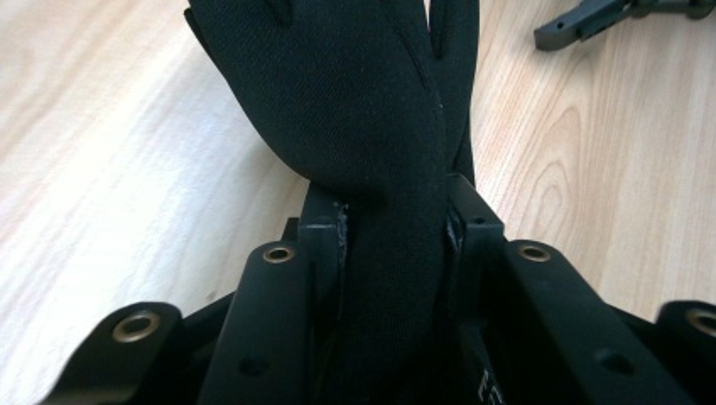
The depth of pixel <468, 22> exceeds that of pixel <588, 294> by 5 cm.
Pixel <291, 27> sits 8 cm from the camera.
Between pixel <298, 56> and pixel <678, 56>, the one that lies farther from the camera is pixel <678, 56>.
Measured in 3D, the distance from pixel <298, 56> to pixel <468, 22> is 6 cm.
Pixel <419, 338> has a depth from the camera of 9 cm.
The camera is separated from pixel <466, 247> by 8 cm.
